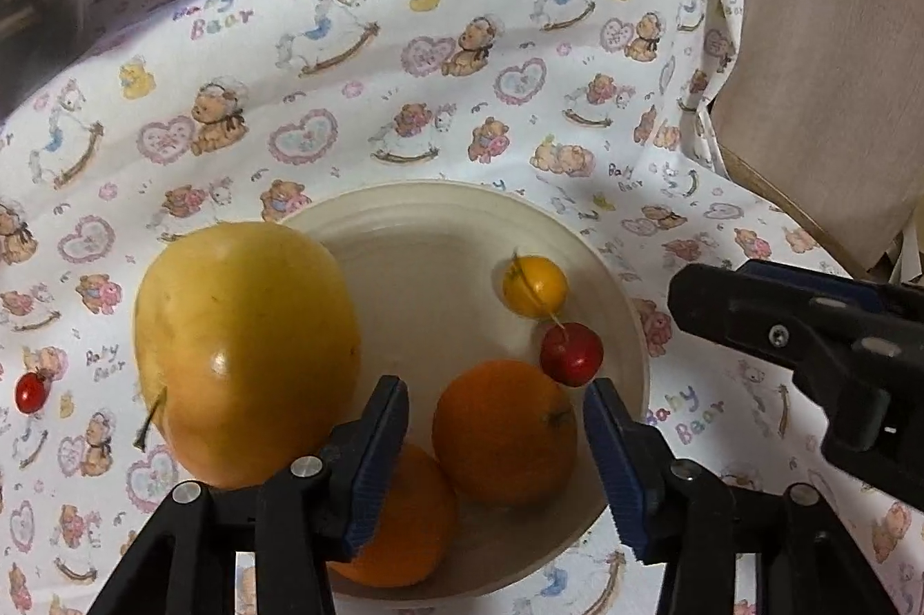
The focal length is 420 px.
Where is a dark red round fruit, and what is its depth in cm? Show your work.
Location: (572, 353)
Edges: (542, 339), (599, 367)
Size in the image = √((599 - 542)² + (367 - 339)²) = 64 px
Physical size ≈ 2.6 cm
Distance = focal length × physical size / size in the image = 420 × 2.6 / 64 = 17.1 cm
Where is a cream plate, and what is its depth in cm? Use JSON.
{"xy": [423, 254], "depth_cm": 21.0}
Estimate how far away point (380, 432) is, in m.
0.091
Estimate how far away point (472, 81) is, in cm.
22.1
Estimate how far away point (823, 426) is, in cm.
16.2
